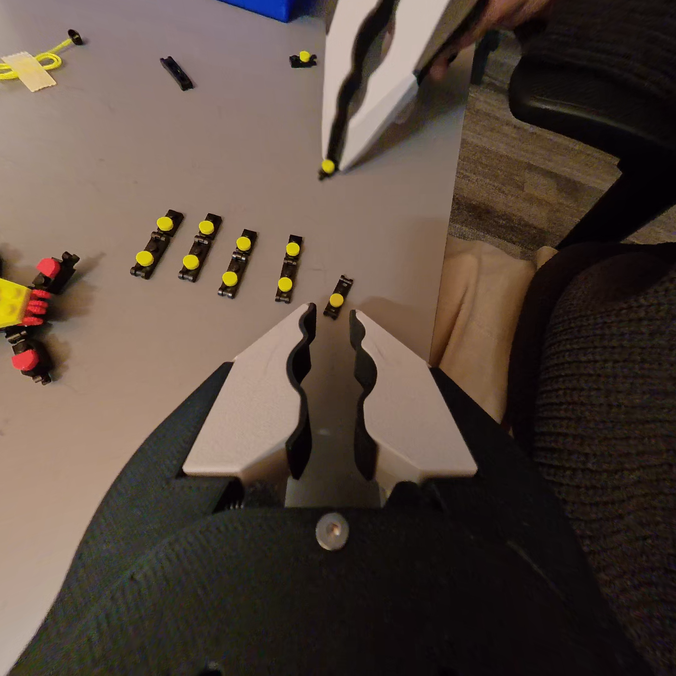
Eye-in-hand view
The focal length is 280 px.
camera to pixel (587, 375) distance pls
~135 mm
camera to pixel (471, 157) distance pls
~1281 mm
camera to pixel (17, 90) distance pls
~179 mm
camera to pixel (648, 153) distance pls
~217 mm
